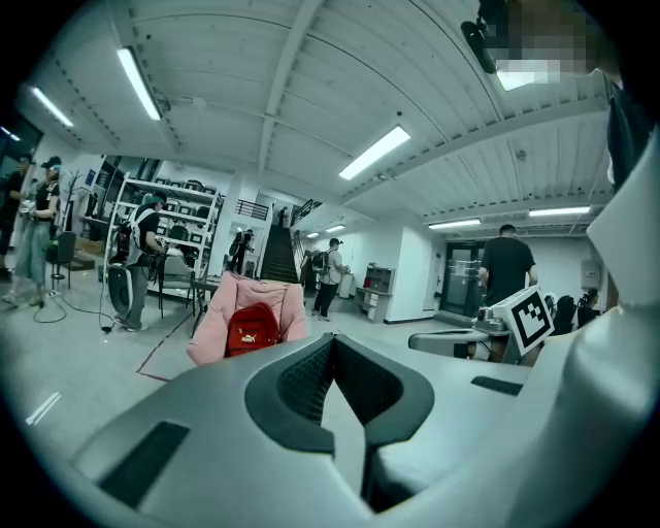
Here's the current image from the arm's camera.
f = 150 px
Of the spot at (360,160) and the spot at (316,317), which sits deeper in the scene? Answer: The spot at (316,317)
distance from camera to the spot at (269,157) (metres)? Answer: Roughly 2.52 meters
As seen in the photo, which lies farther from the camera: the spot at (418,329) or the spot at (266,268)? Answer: The spot at (266,268)
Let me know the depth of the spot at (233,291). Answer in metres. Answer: Roughly 1.02 meters
